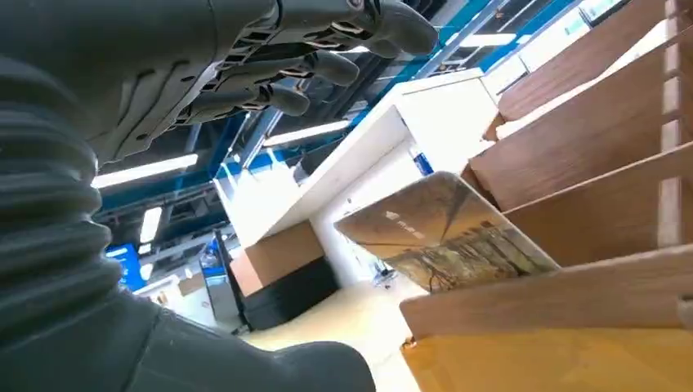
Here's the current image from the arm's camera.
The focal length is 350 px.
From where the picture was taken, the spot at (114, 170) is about 341.2 cm away.
